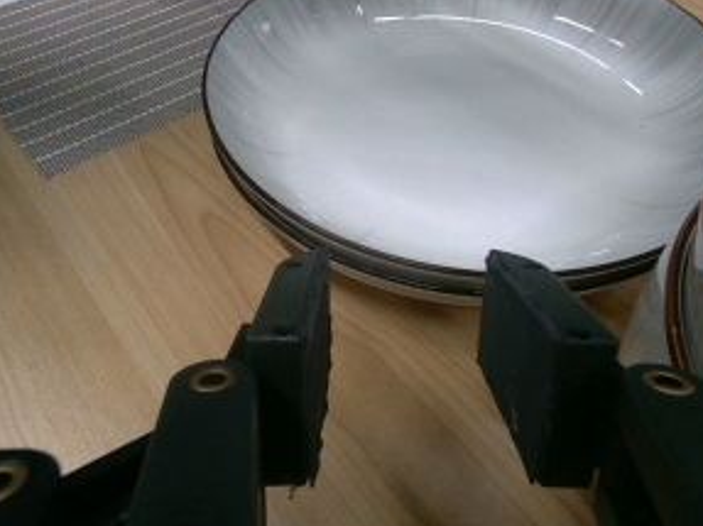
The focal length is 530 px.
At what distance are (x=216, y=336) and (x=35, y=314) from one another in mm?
60

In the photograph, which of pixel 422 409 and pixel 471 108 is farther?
pixel 471 108

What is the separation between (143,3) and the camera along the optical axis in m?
0.290

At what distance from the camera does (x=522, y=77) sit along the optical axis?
223mm

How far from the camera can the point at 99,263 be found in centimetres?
18.0

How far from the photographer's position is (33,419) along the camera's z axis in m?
0.146

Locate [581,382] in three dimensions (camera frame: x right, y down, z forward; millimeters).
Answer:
(31, 16, 71)

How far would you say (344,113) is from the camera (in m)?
0.208

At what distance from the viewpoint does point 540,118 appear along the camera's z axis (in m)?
0.208

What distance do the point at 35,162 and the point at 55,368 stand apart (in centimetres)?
9.8

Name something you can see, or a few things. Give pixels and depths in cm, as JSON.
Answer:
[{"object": "plate", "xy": [486, 113], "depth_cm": 21.2}]

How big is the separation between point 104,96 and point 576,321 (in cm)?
23.1

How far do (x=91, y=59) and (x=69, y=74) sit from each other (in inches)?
0.55

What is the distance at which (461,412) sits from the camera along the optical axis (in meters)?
0.146

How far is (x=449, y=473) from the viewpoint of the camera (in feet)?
0.447

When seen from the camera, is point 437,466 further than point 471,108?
No

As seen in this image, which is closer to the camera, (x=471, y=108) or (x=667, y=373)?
(x=667, y=373)

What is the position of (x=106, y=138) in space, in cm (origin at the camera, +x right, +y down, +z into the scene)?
(-10.1, -5.2, 22.0)
